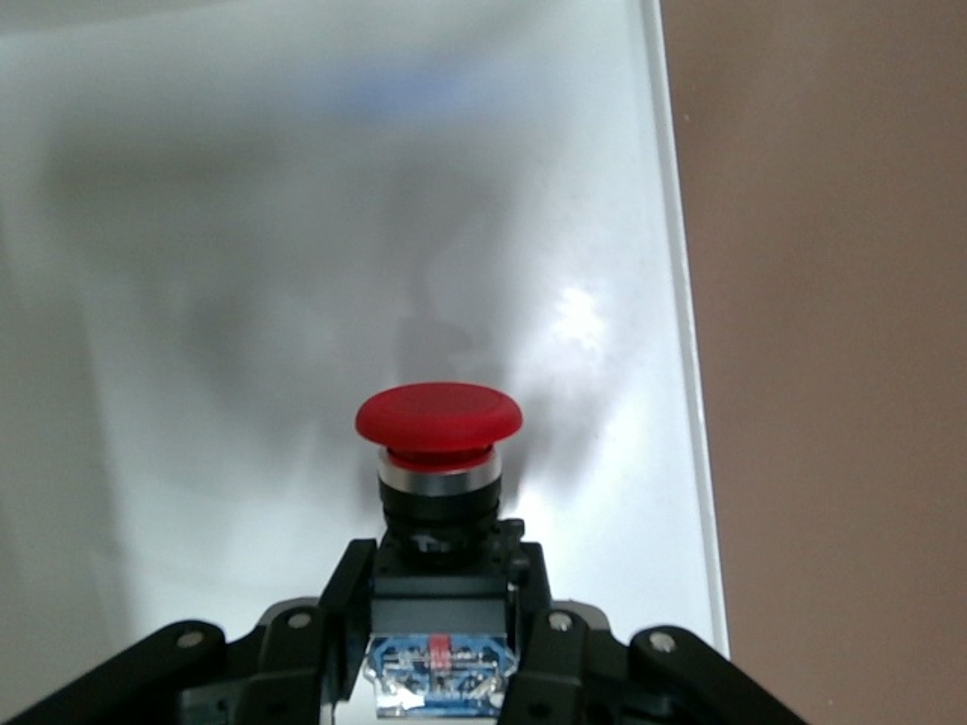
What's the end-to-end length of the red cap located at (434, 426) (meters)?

0.044

